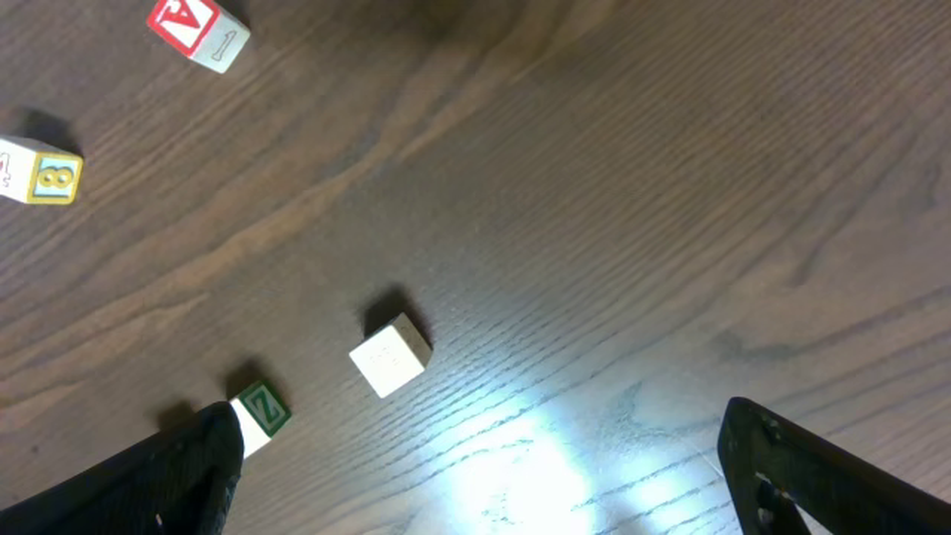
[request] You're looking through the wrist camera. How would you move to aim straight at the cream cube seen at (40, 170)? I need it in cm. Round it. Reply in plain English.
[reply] 24 cm left and 1 cm up to line up with the cream cube seen at (40, 170).
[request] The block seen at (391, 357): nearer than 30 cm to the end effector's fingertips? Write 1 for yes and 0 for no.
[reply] 1
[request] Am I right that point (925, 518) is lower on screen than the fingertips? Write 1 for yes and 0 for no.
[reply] 1.
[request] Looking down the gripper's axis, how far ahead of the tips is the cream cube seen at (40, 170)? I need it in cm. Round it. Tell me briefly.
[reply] Estimated 19 cm.
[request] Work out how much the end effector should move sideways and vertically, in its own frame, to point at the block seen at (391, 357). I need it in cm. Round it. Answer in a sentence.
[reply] In the end effector's frame, pointing the fingers straight at the block seen at (391, 357) calls for a shift of 4 cm left and 8 cm down.
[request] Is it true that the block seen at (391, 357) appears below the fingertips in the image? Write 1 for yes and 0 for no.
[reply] 0.
